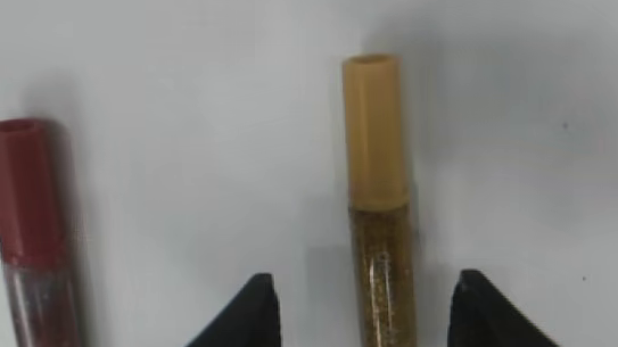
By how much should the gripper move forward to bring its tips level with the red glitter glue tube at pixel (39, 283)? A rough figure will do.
2 centimetres.
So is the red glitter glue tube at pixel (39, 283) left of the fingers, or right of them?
Left.
